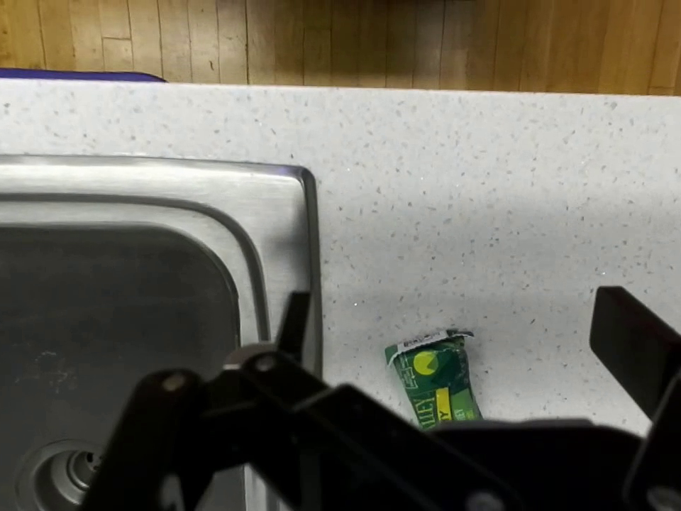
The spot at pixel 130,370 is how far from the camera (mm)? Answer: Maybe 461 millimetres.
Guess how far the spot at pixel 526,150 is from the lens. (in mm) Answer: It's roughly 291 millimetres from the lens.
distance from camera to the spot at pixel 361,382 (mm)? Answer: Approximately 328 millimetres.
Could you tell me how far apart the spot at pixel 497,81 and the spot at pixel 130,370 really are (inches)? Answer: ~37.7 inches
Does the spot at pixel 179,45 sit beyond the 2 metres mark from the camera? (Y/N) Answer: N
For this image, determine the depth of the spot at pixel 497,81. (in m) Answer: It's 1.105 metres away.
